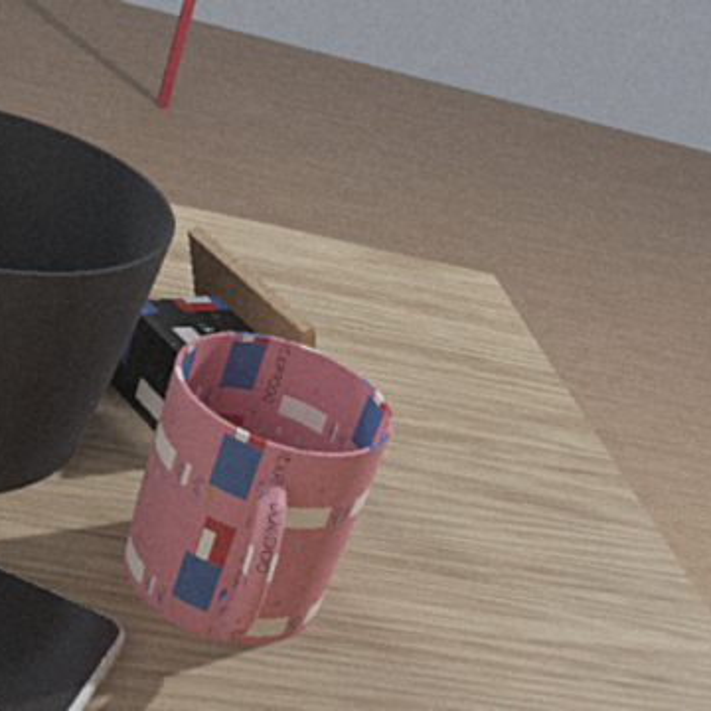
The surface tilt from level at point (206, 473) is 90°.
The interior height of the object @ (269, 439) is 3 inches.
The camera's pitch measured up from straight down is 65°.
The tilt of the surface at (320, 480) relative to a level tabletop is 90°.
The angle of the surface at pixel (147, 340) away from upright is 1°.
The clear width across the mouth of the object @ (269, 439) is 3 inches.
